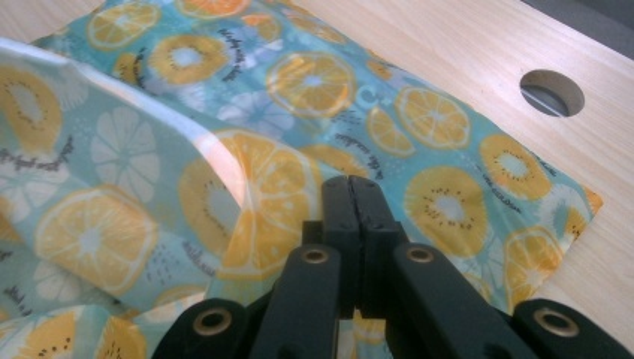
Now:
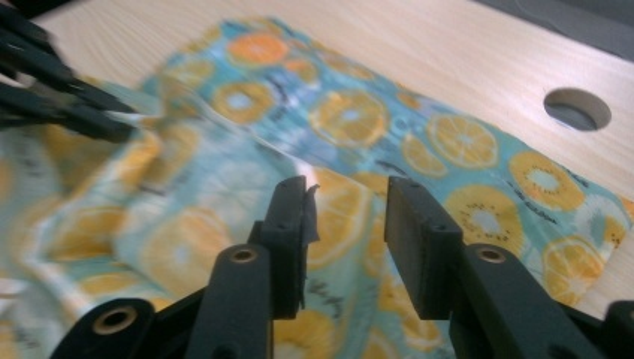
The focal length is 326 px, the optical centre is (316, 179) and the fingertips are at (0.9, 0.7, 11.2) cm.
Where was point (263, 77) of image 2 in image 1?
[217, 30]
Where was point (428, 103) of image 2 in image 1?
[399, 75]
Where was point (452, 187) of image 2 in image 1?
[418, 168]
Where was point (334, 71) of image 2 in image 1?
[299, 30]
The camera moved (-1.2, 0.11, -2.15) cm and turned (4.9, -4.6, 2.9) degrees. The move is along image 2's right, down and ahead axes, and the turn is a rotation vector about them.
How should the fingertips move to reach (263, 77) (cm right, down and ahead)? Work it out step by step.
Match in image 1: (217, 30)
Lens distortion: small
Corrected for the turn = (217, 30) rotated by (-4.9, 4.6, -2.9) degrees = (241, 69)
Shift in x = 241 − 263 = -22 px
Pixels from centre = 241 − 316 = -75 px
Depth = (focal length × move right − pixels from centre × move ahead) / shift = (326 × (-1.2) − (-75) × (-2.15)) / (-22) = (-391.2 − 161.25) / (-22) = -552.45 / (-22) = 25.1 cm
Right of the camera = (x − centre x) × depth / focal length = (263 − 316) × 25.1 / 326 = -4.1 cm
Down from the camera = (y − centre y) × depth / focal length = (77 − 179) × 25.1 / 326 = -7.9 cm
Offset = (right, down, depth) − fingertips = (-4.1, -7.9, 25.1) − (0.9, 0.7, 11.2) = (-5.0, -8.6, 13.9) cm
Is that point where the fingertips would close? no
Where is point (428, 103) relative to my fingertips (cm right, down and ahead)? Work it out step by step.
Match in image 1: (399, 75)
Lens distortion: small
Corrected for the turn = (399, 75) rotated by (-4.9, 4.6, -2.9) degrees = (420, 98)
Shift in x = 420 − 428 = -8 px, too small to triangulate
Estimated depth ≈ 22.6 cm
Right of the camera = (x − centre x) × depth / focal length = (428 − 316) × 22.6 / 326 = 7.8 cm
Down from the camera = (y − centre y) × depth / focal length = (103 − 179) × 22.6 / 326 = -5.3 cm
Offset = (right, down, depth) − fingertips = (7.8, -5.3, 22.6) − (0.9, 0.7, 11.2) = (6.9, -6.0, 11.4) cm
Is that point where the fingertips would close? no
